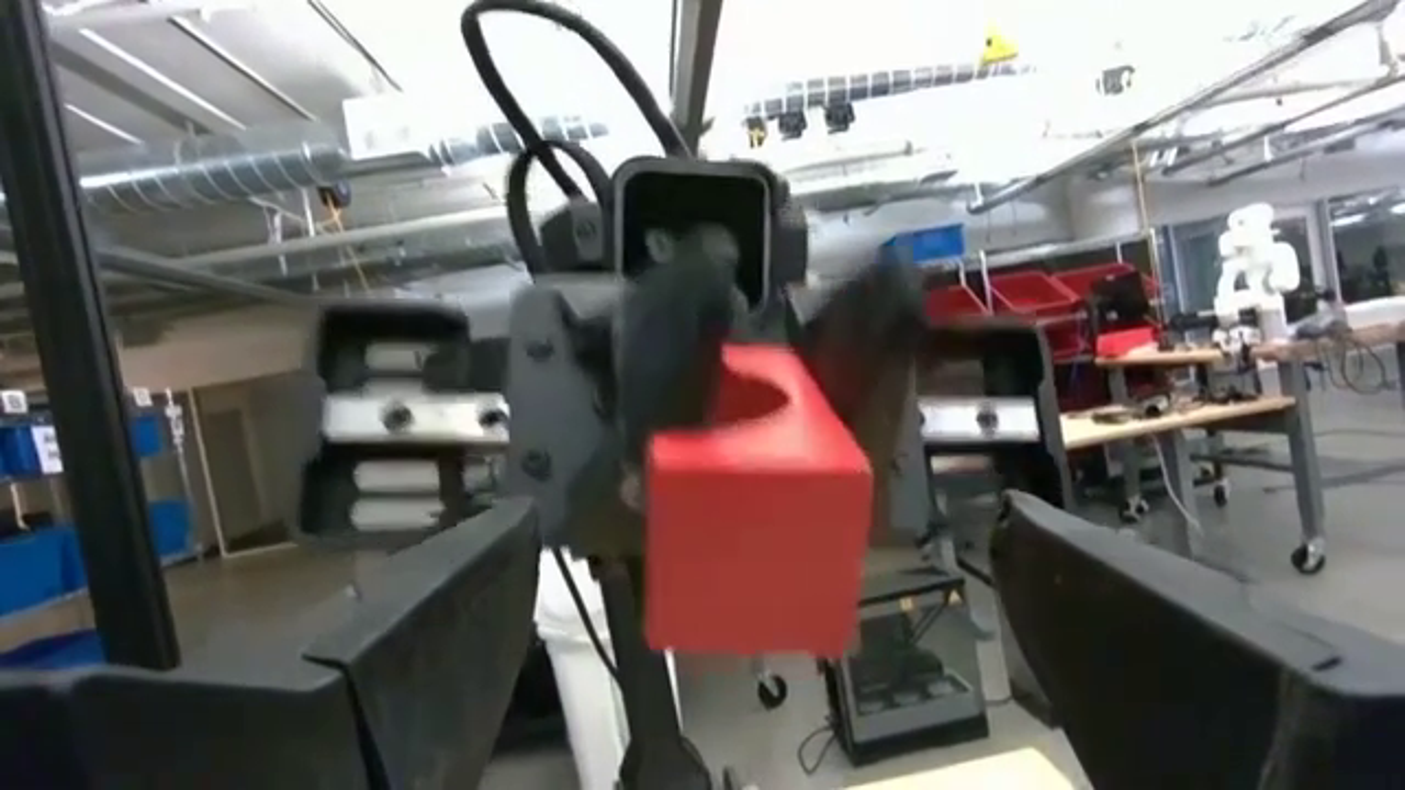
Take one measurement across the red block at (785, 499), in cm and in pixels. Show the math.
Real size ≈ 3.1 cm
Edges: (646, 499), (872, 499)
Apparent size = 872 − 646 = 226 px
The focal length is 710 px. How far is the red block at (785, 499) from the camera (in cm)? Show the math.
Distance from the camera = focal length × real size ÷ apparent size = 710 × 3.1 ÷ 226 = 9.7 cm
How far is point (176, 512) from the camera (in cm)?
402.7
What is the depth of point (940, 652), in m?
2.348
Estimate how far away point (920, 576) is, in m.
2.410
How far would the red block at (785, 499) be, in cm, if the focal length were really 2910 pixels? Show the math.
Distance from the camera = focal length × real size ÷ apparent size = 2910 × 3.1 ÷ 226 = 39.9 cm
